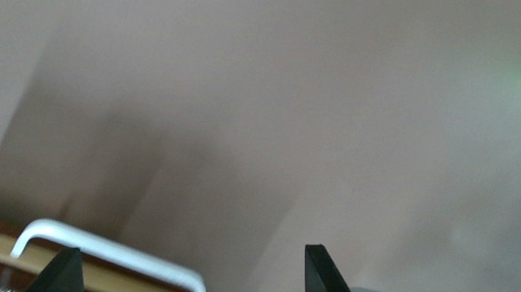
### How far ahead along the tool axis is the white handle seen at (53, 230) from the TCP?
Approximately 13.0 cm.

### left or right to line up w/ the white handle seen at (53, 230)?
Left.

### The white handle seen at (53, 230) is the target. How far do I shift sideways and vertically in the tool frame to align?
11.9 cm left, 4.7 cm down.

